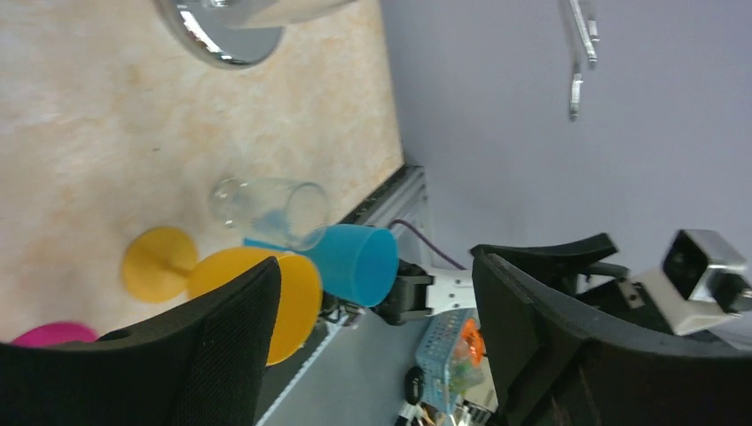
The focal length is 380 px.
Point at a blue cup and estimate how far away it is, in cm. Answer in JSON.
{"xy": [353, 255], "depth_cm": 36.8}
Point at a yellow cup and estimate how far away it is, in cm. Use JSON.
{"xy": [217, 270], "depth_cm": 28.2}
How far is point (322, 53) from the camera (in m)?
0.526
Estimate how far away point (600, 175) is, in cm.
64.9
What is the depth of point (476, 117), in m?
0.711
